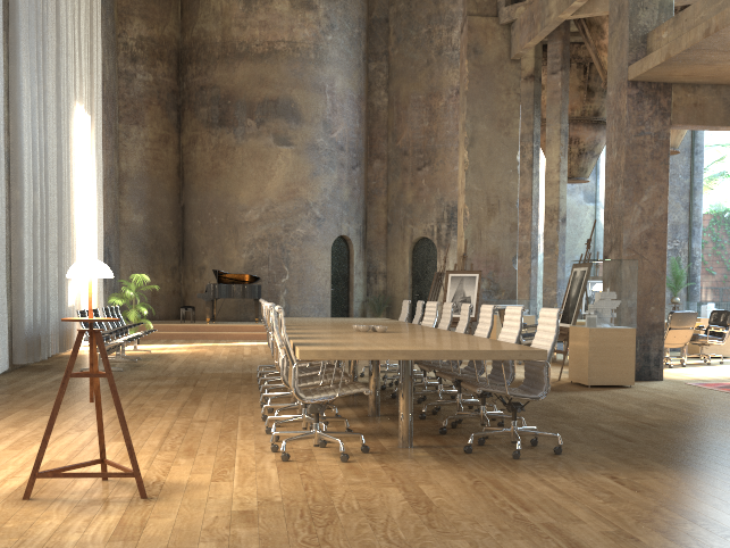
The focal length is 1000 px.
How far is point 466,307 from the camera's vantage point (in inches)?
381

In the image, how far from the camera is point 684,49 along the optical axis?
1126cm

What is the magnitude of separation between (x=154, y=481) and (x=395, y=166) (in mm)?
22324

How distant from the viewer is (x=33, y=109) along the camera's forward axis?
14590 millimetres

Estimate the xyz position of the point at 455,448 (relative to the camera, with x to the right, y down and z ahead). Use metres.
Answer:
(0.66, 1.26, 7.11)

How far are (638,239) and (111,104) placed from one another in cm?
1531

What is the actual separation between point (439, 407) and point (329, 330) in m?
1.28

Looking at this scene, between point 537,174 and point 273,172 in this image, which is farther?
point 273,172

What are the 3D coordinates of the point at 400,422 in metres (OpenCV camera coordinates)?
(0.25, 1.07, 7.15)

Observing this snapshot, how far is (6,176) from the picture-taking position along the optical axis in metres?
13.7

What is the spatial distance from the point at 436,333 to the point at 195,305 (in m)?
18.4

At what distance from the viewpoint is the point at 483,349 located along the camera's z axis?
635 centimetres

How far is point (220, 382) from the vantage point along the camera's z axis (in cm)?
1222

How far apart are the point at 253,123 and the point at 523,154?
7.88 meters

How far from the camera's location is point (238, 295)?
24182 mm

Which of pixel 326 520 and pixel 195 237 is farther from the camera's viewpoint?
pixel 195 237

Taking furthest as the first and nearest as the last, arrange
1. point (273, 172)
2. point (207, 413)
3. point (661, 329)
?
point (273, 172) > point (661, 329) > point (207, 413)

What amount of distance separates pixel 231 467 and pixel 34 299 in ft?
29.8

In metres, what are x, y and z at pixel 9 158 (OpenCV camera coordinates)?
(-4.80, -1.53, 13.91)

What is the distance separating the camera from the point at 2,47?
13065mm

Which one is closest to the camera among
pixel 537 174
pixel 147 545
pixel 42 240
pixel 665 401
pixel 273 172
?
pixel 147 545

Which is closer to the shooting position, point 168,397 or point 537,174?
point 168,397

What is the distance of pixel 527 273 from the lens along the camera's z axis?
20.9 metres
